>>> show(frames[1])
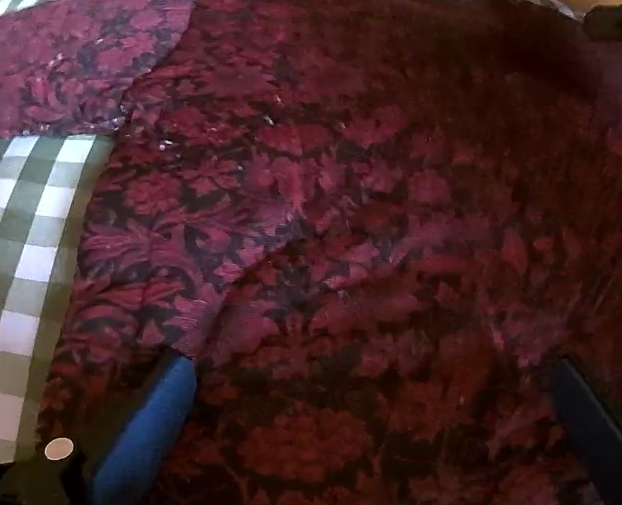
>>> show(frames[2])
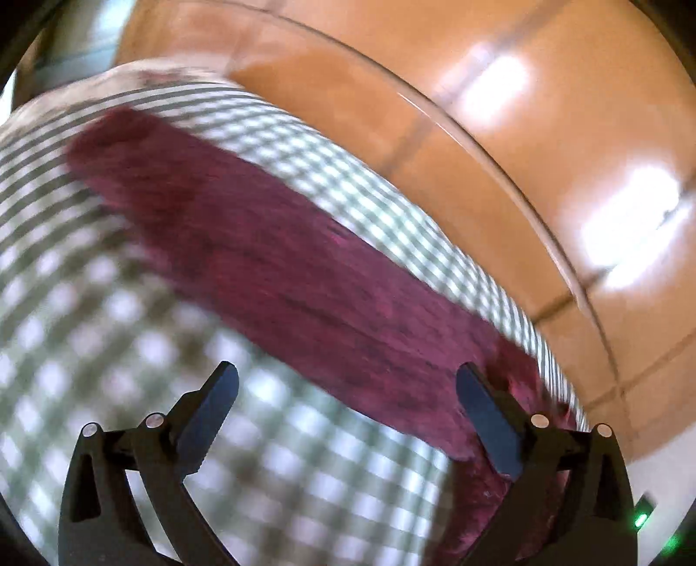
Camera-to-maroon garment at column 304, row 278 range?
17.3 centimeters
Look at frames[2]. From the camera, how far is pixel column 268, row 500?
10.5 centimeters
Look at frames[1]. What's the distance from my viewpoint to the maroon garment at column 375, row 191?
15.1 centimeters
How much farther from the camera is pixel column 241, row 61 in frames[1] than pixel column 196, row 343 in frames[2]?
6.2 centimeters
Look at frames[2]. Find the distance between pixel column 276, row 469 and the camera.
11.9 centimeters
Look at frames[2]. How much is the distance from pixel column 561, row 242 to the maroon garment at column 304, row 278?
41.9 centimeters
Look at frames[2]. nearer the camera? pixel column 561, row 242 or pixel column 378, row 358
pixel column 378, row 358
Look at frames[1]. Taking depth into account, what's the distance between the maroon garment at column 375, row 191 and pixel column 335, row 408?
7.8 centimeters
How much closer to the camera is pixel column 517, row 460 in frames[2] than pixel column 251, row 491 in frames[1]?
3.7 centimeters
